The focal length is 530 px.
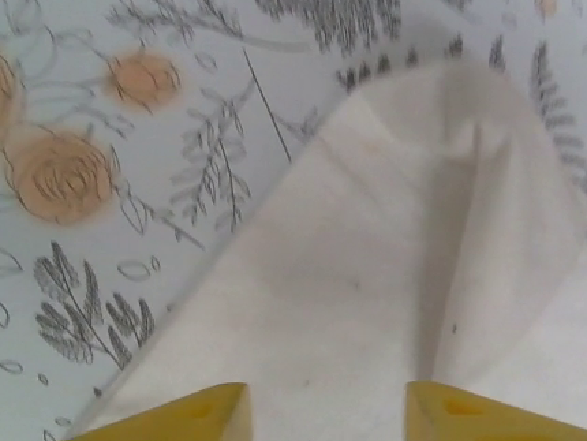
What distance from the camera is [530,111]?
198 millimetres

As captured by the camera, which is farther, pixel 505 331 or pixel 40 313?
pixel 505 331

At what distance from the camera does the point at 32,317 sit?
0.150 meters

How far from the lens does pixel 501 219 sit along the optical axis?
0.613 ft

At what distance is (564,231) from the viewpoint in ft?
0.629

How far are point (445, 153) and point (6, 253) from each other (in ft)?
0.469

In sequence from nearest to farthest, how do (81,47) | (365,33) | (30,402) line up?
(30,402), (81,47), (365,33)

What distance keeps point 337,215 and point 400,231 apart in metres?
0.023

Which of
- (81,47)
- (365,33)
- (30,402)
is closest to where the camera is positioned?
(30,402)

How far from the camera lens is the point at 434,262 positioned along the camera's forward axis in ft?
0.585

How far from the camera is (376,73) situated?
7.35 inches

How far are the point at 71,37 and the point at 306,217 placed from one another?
0.303ft

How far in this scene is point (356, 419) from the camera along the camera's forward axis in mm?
163

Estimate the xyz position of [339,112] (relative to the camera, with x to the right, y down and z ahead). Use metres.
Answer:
(0.016, -0.037, 0.181)

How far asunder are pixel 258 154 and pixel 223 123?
0.015m

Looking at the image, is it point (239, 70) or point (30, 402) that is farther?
point (239, 70)

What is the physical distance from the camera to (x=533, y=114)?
198 mm

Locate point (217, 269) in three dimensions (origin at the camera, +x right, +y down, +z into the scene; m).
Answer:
(-0.023, 0.015, 0.163)

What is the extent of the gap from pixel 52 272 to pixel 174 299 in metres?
0.035

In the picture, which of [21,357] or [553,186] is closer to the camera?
[21,357]

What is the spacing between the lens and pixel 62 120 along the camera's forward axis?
16.2 cm

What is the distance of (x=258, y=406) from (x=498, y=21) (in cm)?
16.7

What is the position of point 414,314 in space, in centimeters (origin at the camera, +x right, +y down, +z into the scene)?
(4.0, 3.1, 17.4)
